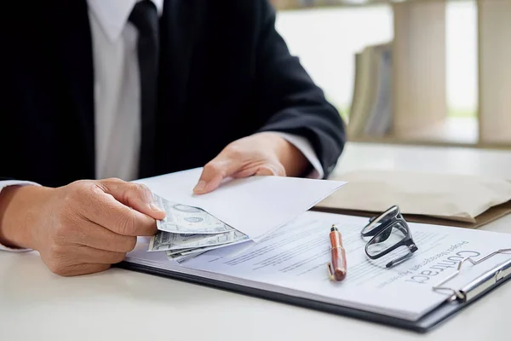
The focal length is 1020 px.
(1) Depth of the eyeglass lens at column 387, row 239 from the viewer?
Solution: 105.3 cm
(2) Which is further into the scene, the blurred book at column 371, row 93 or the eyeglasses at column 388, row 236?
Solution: The blurred book
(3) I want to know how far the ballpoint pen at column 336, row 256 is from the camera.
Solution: 98.4 cm
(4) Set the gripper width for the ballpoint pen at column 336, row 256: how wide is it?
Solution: 1.3 cm
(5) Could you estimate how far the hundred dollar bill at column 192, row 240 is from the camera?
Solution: 102.0 cm
